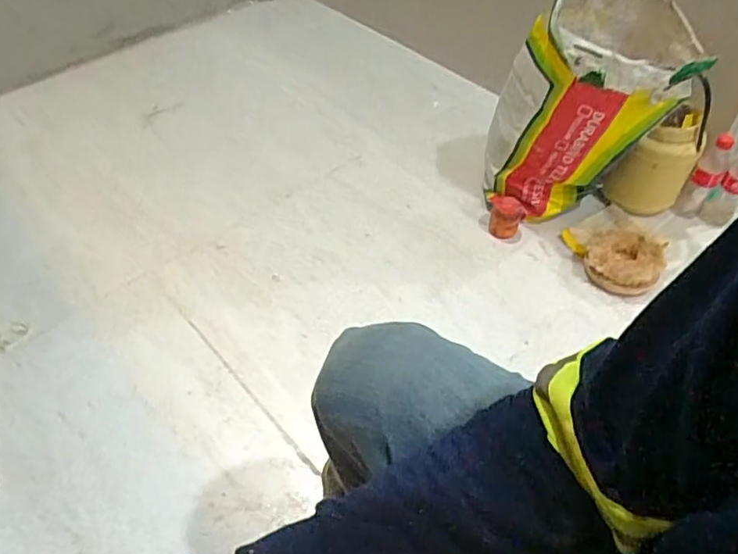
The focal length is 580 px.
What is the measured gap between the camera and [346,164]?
1.357 metres

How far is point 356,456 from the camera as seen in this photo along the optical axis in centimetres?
43.1

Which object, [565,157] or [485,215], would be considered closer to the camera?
[565,157]

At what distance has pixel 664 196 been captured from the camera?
1236mm

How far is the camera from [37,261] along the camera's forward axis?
1.153 m

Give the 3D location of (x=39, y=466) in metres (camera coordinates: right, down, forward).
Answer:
(-0.505, 0.291, 0.885)

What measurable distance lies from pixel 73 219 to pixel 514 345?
37.05 inches

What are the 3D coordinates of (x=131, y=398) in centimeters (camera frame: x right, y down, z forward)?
(-39.8, 20.4, 97.1)

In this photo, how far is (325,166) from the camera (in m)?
1.342

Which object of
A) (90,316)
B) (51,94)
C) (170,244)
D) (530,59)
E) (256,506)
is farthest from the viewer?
(51,94)

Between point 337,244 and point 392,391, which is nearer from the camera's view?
point 392,391

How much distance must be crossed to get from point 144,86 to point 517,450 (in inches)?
60.05

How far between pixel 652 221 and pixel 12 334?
130.4 cm

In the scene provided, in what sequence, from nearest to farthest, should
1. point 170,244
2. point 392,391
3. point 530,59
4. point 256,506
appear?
point 392,391
point 256,506
point 530,59
point 170,244

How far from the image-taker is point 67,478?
879mm

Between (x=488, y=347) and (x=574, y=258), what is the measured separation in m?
0.314

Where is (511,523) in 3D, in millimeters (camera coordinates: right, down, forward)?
(82, 141, 339)

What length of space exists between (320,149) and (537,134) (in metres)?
0.522

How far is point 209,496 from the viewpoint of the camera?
85.7cm

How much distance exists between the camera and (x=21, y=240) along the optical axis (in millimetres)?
1191

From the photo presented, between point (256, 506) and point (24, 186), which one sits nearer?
point (256, 506)

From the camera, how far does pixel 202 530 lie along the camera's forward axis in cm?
83.1

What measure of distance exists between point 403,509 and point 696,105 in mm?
1030
